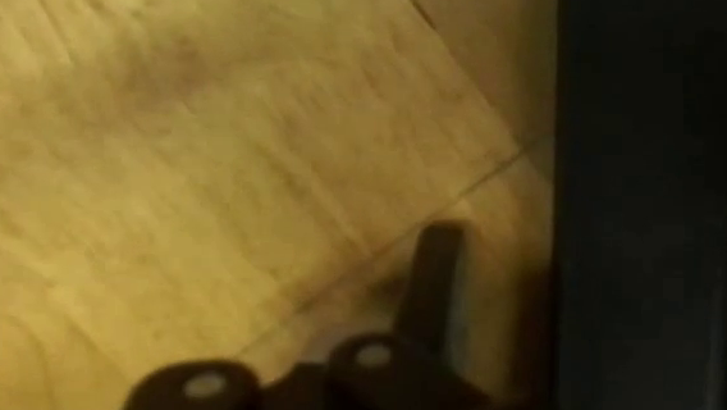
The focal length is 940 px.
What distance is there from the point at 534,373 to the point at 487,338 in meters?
0.011

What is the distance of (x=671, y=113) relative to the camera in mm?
135

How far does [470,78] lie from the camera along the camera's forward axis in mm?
151

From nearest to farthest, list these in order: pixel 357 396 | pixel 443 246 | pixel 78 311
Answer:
pixel 357 396
pixel 443 246
pixel 78 311

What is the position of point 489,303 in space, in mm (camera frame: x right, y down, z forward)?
(22, 17, 162)

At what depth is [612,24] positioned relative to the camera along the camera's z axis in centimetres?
13.2

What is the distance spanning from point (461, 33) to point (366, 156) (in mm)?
26

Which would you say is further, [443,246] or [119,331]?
[119,331]

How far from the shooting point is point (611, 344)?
14.6 cm

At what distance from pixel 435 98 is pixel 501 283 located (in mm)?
34

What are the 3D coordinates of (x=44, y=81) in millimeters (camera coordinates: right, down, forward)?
(-49, -20, 158)

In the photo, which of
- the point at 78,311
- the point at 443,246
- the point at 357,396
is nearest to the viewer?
the point at 357,396

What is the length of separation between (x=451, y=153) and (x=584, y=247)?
0.091 feet

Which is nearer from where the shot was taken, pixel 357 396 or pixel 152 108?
pixel 357 396

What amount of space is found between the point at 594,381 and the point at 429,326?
0.036 metres

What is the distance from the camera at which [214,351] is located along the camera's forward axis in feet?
0.553

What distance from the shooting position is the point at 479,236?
0.521 ft

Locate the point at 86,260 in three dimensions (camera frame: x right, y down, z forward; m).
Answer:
(-0.044, 0.009, 0.166)

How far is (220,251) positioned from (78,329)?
0.027 metres

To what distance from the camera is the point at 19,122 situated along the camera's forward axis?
160mm

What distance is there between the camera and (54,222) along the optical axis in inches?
6.47

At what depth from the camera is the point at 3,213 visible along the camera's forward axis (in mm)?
165

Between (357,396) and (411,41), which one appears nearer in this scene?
(357,396)
